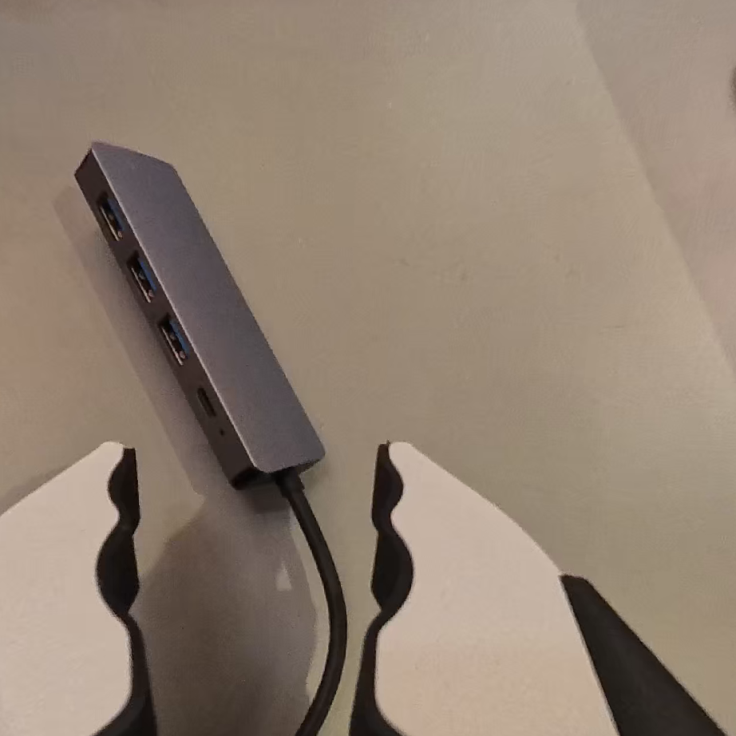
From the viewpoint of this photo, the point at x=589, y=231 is 26.0 centimetres away.
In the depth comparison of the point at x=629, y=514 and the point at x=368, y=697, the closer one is the point at x=368, y=697.
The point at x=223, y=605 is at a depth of 15.8 centimetres.
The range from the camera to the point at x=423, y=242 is 23.3 centimetres.
